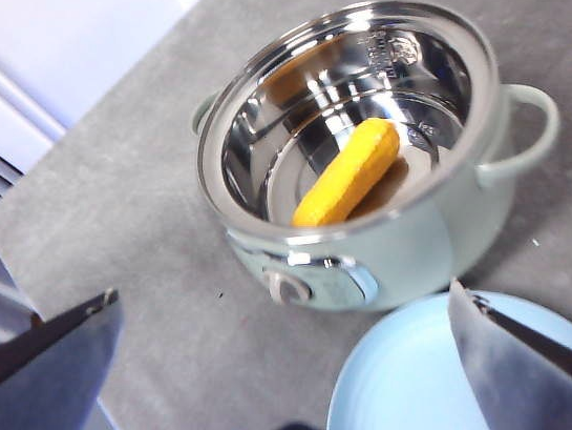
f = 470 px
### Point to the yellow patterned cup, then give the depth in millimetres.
yellow patterned cup not visible

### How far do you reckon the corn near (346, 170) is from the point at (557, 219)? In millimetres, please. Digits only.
176

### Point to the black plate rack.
not found

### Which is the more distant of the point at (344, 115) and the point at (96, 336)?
point at (344, 115)

